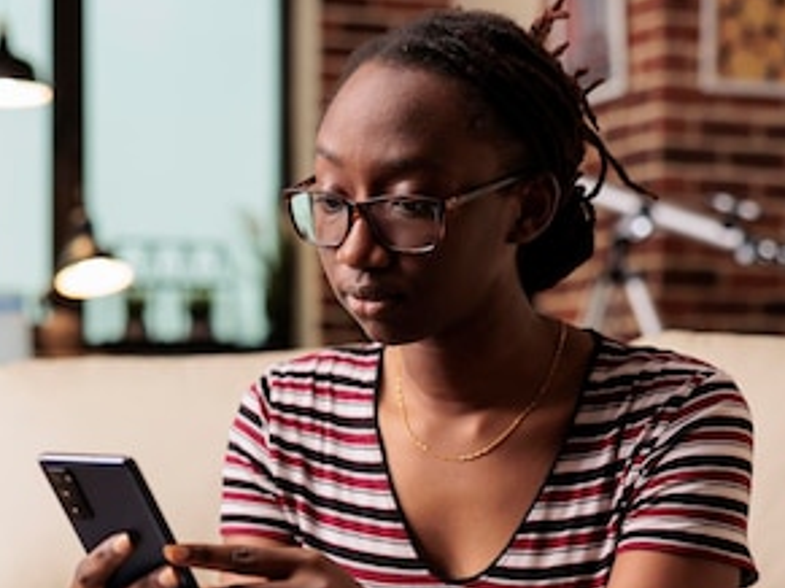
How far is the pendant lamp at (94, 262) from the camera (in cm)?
427.3
